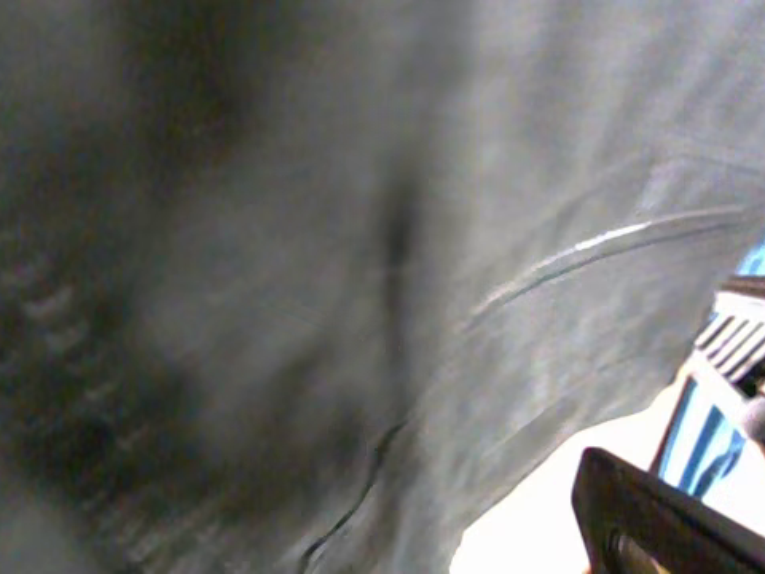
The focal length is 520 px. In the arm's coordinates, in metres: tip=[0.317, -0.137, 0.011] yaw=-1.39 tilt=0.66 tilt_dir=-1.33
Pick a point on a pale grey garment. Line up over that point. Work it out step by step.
Pale grey garment: pixel (375, 216)
Going straight down, the gripper lands at: (242, 395)
Error right in the image ≈ 0.036 m
Error up in the image ≈ 0.036 m
Image right, in the arm's axes = (cos(yaw), sin(yaw)) = (cos(-1.39), sin(-1.39)) = (0.180, -0.984)
Image up, in the arm's axes = (-sin(yaw), cos(yaw)) = (0.984, 0.180)
Move = error right * image right + error up * image up = 0.036 * (0.180, -0.984) + 0.036 * (0.984, 0.180) = (0.042, -0.029) m
Target = tip + move = (0.317, -0.137) + (0.042, -0.029) = (0.359, -0.166) m
Distance to move = sqrt(0.042^2 + (-0.029)^2) = 0.051 m
Lined up before the move (within 0.02 m)? 0.051 >= 0.02, so no
